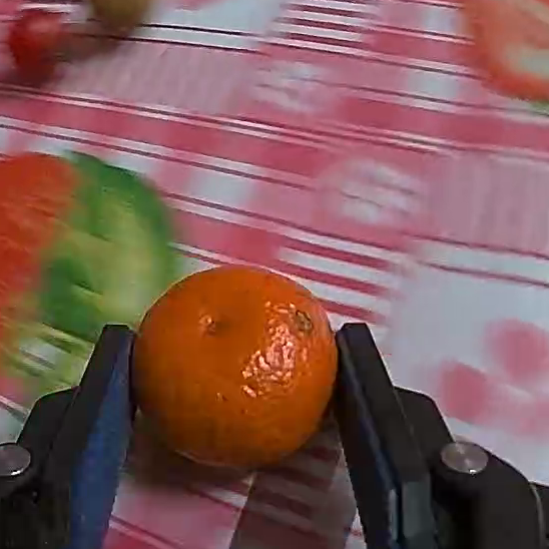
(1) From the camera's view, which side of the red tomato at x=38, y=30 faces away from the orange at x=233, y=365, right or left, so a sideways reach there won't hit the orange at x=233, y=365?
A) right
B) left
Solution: B)
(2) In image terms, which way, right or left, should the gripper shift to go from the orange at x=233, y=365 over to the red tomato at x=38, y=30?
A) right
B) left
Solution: B)
